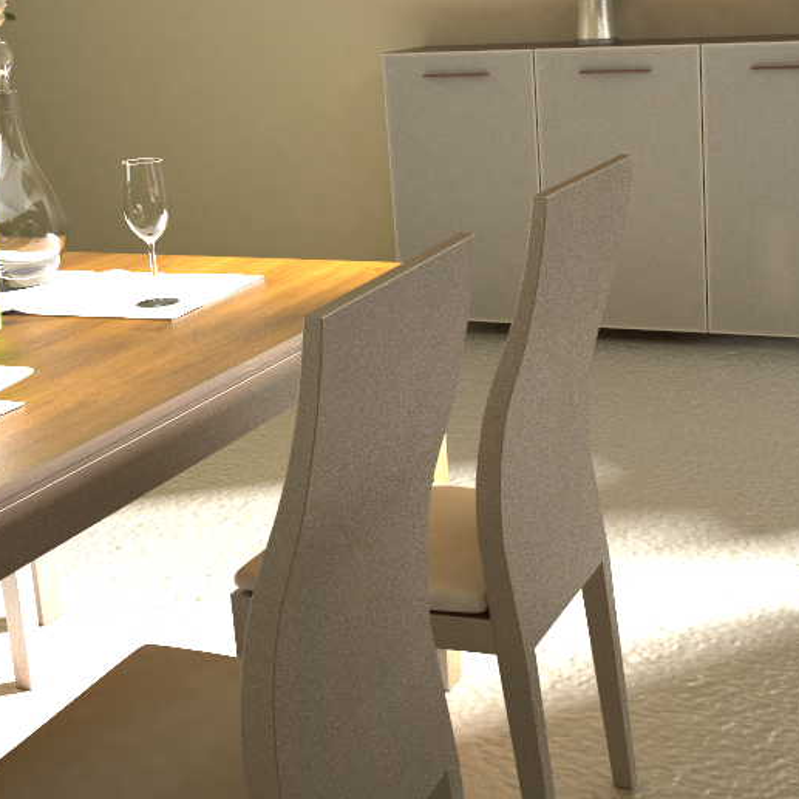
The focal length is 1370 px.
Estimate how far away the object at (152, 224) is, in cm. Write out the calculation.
Edge pixels: (141, 158), (156, 309)
Actual size ≈ 24.3 cm
Size in the image = √((156 − 141)² + (309 − 158)²) = 152 px
Depth = focal length × actual size / size in the image = 1370 × 24.3 / 152 = 219.0 cm
